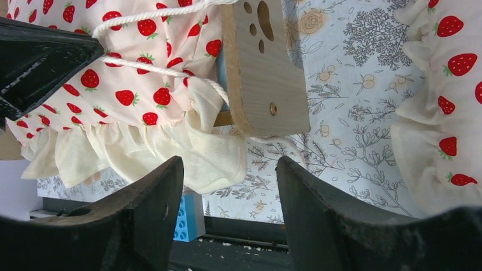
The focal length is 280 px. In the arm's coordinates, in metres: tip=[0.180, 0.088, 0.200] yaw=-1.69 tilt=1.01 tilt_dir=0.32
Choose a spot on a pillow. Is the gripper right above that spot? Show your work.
Pillow: at (445, 133)
Spot straight below the gripper: (329, 142)
Error right in the image ≈ 0.103 m
Error up in the image ≈ 0.012 m
Image right, in the arm's axes = (cos(yaw), sin(yaw)) = (cos(-1.69), sin(-1.69)) = (-0.119, -0.993)
Image up, in the arm's axes = (-sin(yaw), cos(yaw)) = (0.993, -0.119)
Move = error right × image right + error up × image up = 0.103 × (-0.119, -0.993) + 0.012 × (0.993, -0.119) = (0.000, -0.104) m
Target = tip + move = (0.180, 0.088) + (0.000, -0.104) = (0.180, -0.016) m
Length of the move = √(0.000² + (-0.104)²) = 0.104 m
Lined up (within 0.02 m)? 0.104 ≥ 0.02, so no
